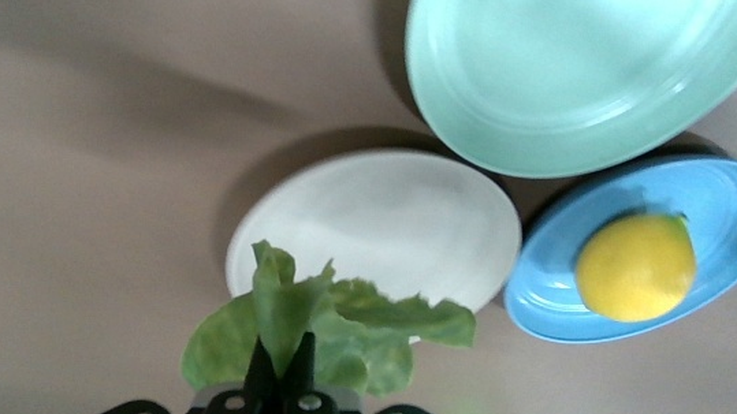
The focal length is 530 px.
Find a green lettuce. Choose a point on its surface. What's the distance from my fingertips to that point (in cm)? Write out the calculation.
Where the fingertips would meet: pixel (285, 378), depth ≈ 16.4 cm
Green lettuce: pixel (322, 321), depth ≈ 15.7 cm
Forward = object depth − fingertip depth = 15.7 − 16.4 = -0.7 cm
Right of the fingertips ≈ 1.1 cm
Down from the fingertips ≈ -2.0 cm
Straight-line distance = √(forward² + right² + down²) = √((-0.7)² + 1.1² + (-2.0)²) = 2.4 cm
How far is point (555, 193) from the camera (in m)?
0.351
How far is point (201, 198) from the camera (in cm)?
33.6
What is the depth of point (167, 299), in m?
0.395
